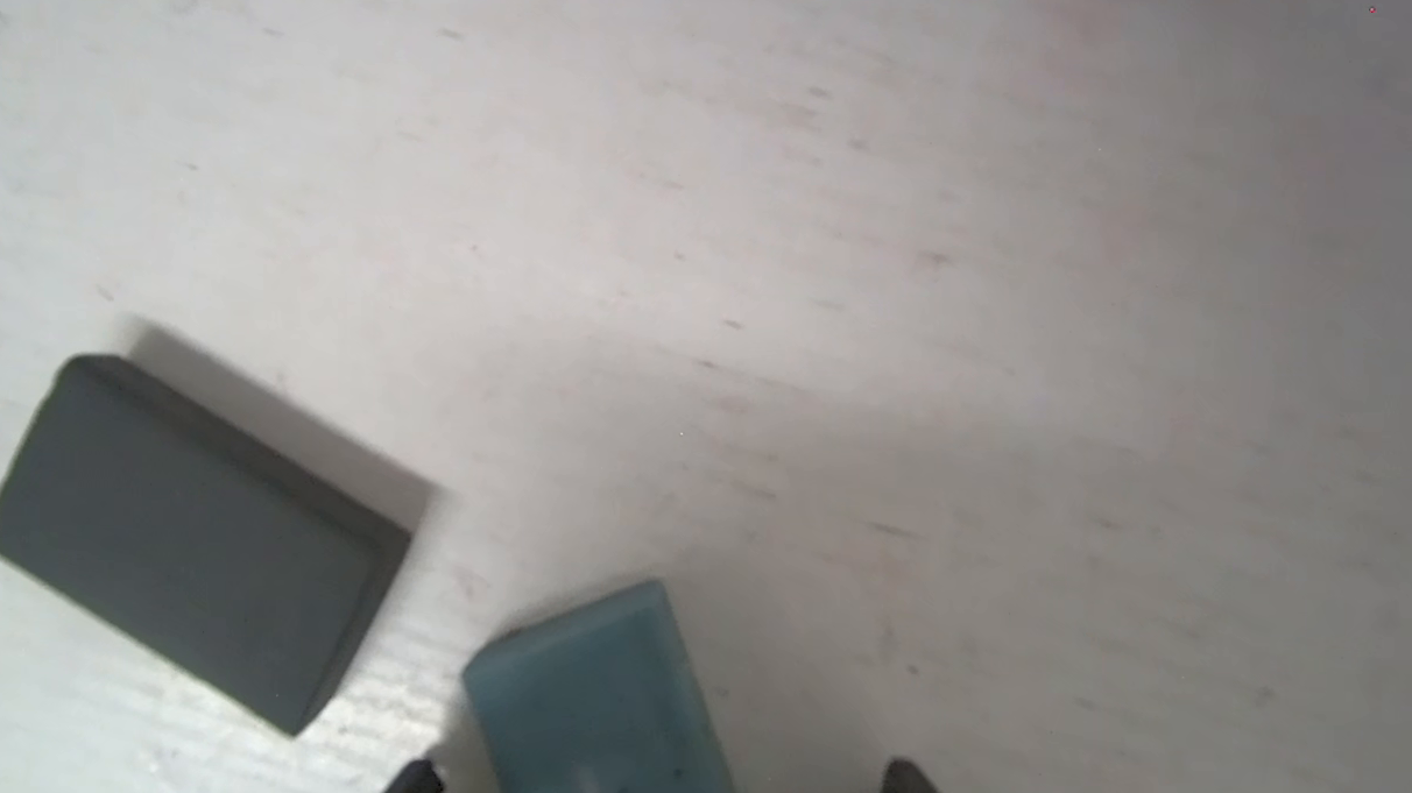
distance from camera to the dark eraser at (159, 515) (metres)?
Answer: roughly 0.091 metres
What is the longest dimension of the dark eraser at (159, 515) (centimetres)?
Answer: roughly 4.4 centimetres
